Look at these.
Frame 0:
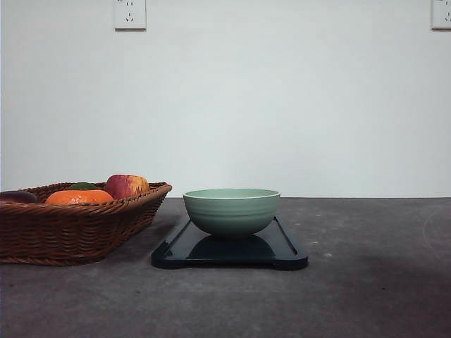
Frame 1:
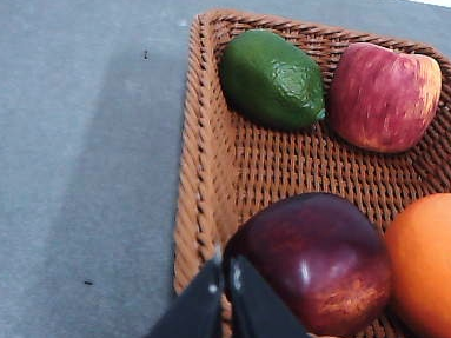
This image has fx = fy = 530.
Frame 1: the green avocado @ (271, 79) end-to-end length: 8 centimeters
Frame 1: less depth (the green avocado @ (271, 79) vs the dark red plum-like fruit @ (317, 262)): the dark red plum-like fruit
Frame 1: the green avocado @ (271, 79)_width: 6 centimeters
